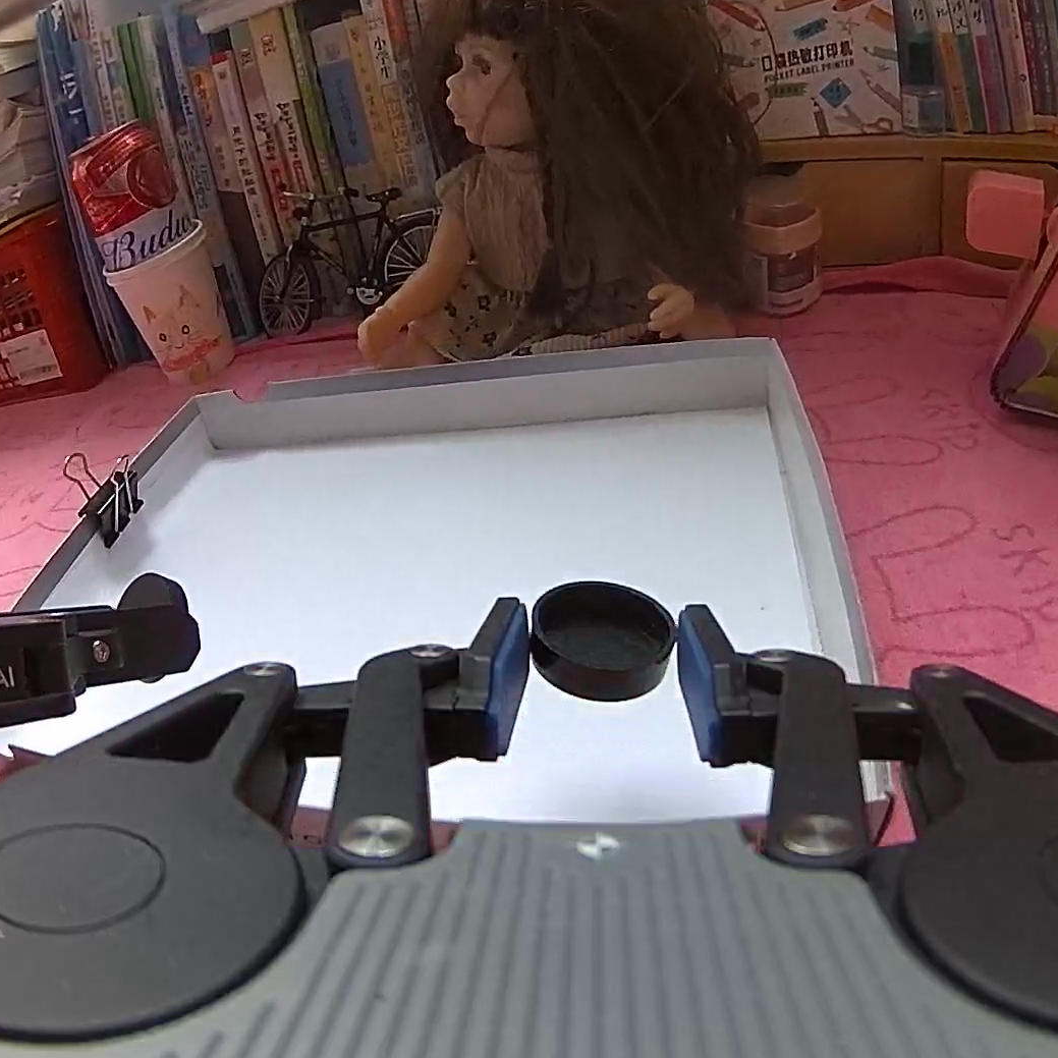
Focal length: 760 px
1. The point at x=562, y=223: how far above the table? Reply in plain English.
Its height is 3.1 inches.
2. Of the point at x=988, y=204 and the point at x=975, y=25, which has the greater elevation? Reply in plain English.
It's the point at x=975, y=25.
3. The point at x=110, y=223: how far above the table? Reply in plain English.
Its height is 5.0 inches.
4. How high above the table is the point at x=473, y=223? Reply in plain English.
Its height is 3.0 inches.
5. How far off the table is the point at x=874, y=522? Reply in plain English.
It's 0.0 inches up.
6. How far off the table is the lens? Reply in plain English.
The camera is at 7.3 inches.
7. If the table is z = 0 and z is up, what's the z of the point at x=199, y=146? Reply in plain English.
It's 5.8 inches up.
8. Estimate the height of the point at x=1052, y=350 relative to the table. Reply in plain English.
It's 1.5 inches up.
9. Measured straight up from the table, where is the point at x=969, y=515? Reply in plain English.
It's 0.0 inches up.
